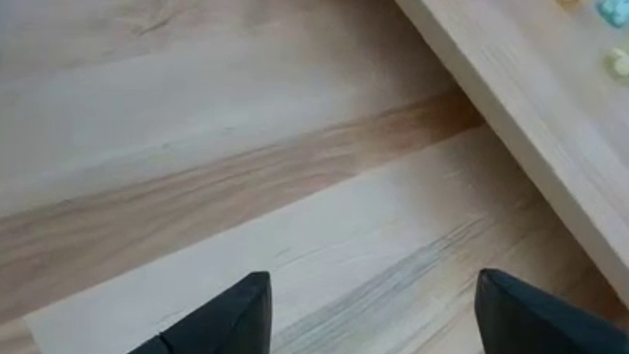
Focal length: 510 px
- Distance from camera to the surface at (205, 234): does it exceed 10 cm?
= yes
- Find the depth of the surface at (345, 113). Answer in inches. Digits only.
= 10.0
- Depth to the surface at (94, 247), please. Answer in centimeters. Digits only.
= 17.5
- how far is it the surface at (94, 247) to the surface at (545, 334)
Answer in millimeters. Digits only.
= 149
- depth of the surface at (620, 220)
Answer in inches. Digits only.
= 8.8
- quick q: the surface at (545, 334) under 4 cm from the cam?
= no
